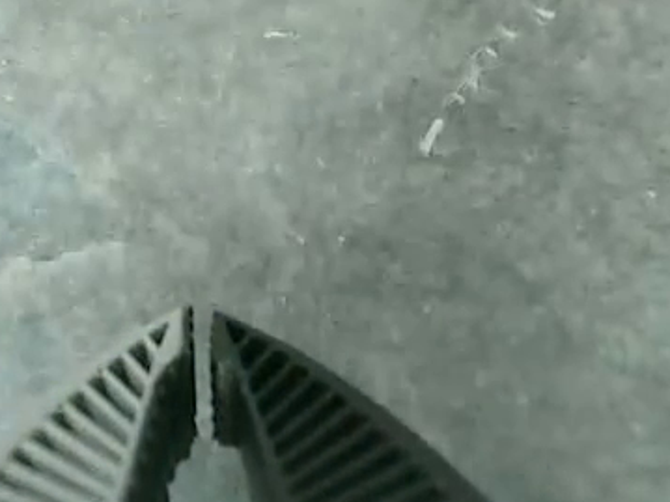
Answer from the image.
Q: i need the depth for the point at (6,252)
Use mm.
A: 152 mm
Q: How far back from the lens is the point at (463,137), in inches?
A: 6.5 in
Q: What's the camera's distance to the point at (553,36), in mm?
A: 170 mm
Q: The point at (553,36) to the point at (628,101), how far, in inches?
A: 0.8 in
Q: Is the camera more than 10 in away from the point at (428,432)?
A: No
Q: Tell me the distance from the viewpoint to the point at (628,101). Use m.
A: 0.169 m
